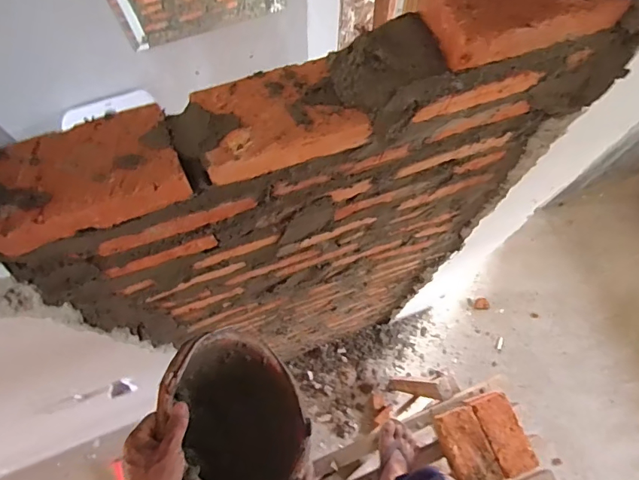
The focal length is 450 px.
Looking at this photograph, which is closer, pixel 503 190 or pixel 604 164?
pixel 503 190

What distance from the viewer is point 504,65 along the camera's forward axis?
1.525 ft

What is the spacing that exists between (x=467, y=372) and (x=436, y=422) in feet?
3.094

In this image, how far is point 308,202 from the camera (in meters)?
0.600

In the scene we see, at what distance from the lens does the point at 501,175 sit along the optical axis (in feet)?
2.583

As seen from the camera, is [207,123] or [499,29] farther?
[207,123]

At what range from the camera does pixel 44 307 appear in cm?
53.2

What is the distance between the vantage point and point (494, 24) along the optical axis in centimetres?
41.3

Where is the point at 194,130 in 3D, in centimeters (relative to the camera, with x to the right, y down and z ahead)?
(-12.8, -11.2, 45.3)

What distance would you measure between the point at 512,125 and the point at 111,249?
0.541 metres

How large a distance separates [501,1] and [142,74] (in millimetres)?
1754

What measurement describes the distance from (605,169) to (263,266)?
6.146 feet

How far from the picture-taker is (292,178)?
51.6 cm

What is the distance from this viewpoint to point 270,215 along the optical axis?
1.941ft

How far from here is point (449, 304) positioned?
2173mm

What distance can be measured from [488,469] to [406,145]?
965 millimetres

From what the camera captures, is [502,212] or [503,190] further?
[502,212]

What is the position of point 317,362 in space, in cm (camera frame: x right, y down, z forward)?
(-1.0, 54.2, 206.2)

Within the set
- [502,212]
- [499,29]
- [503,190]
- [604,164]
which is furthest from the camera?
[502,212]

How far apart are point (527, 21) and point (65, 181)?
462 mm

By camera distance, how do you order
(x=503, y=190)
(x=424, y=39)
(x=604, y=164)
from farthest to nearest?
1. (x=604, y=164)
2. (x=503, y=190)
3. (x=424, y=39)

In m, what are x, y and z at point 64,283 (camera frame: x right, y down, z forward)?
(-0.299, 0.050, 0.528)

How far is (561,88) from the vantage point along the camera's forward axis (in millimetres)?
547
